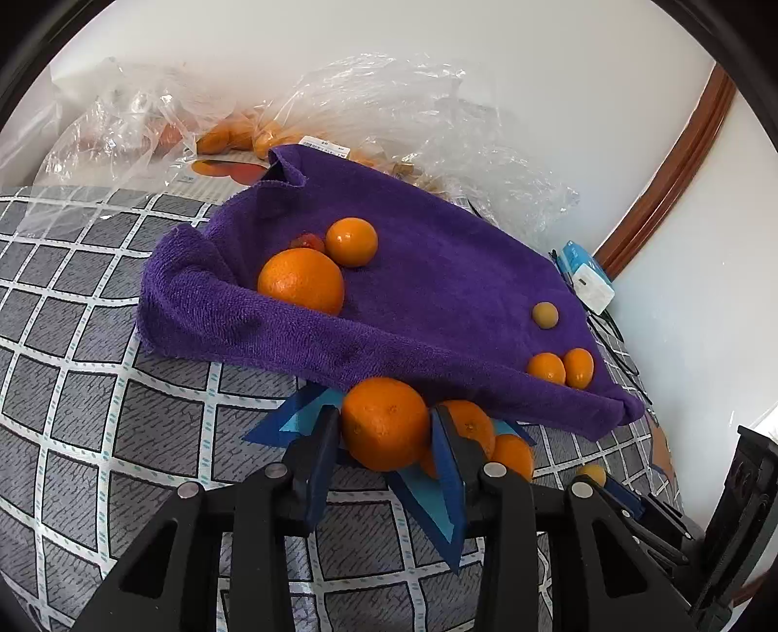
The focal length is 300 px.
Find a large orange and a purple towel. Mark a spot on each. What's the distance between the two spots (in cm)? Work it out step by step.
Large orange: at (387, 429), depth ≈ 10.7 cm
Purple towel: at (436, 314), depth ≈ 20.5 cm
Offset in the image plane ≈ 6.0 cm
Depth offset = 20.5 - 10.7 = 9.8 cm
Straight-line distance = √(offset in the image plane² + depth offset²) = √(6.0² + 9.8²) = 11.5 cm
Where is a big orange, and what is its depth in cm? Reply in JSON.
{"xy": [474, 424], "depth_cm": 12.7}
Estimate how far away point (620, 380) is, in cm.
31.6
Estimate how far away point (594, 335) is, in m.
0.365
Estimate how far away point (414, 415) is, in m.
0.111
